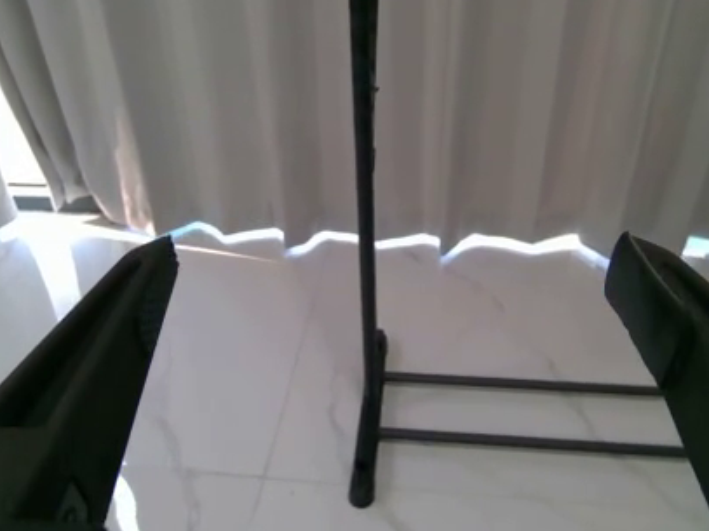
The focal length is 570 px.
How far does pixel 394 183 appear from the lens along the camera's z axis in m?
1.473

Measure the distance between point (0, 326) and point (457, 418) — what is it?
103.9cm

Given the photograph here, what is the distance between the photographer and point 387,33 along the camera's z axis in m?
1.264

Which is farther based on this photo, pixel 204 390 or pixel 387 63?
pixel 387 63

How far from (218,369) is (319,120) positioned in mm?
666

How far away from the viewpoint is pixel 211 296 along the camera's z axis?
53.57 inches

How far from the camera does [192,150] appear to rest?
4.900 feet

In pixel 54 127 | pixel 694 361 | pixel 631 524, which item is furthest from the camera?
pixel 54 127

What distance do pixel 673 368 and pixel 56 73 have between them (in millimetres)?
1603

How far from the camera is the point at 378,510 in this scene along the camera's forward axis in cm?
87.7

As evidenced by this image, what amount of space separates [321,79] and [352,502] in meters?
0.956

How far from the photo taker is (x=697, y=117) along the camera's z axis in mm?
1283

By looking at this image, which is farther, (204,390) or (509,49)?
(509,49)

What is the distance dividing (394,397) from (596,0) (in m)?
0.945

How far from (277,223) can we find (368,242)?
0.780m

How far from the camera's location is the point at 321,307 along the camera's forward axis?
1.324 m

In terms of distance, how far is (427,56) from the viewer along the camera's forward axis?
4.280 ft

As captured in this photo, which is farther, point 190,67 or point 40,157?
point 40,157

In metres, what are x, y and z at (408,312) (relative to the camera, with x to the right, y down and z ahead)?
(0.126, 0.110, 1.302)

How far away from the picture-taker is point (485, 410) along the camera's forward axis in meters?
1.046

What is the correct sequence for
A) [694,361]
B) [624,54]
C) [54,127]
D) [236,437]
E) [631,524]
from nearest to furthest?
1. [694,361]
2. [631,524]
3. [236,437]
4. [624,54]
5. [54,127]

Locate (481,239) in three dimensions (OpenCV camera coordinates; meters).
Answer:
(0.347, -0.070, 1.535)

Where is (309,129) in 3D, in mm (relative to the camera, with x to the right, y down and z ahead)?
(-113, -343, 1427)
